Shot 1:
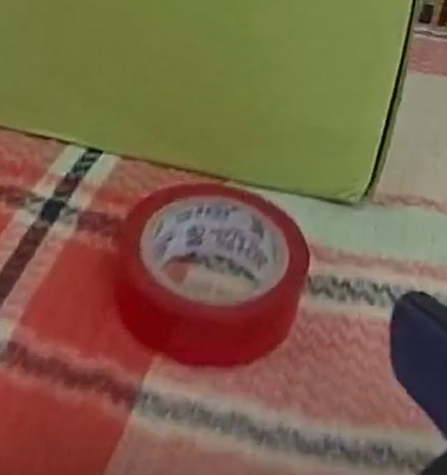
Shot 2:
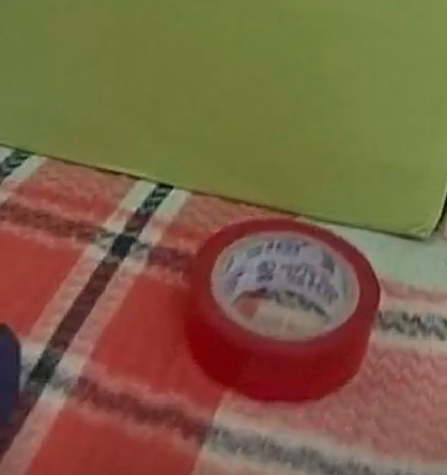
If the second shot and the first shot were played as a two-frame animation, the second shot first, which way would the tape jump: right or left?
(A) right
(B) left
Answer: B
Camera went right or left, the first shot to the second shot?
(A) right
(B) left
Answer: B
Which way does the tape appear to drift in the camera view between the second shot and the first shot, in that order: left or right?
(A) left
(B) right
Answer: A
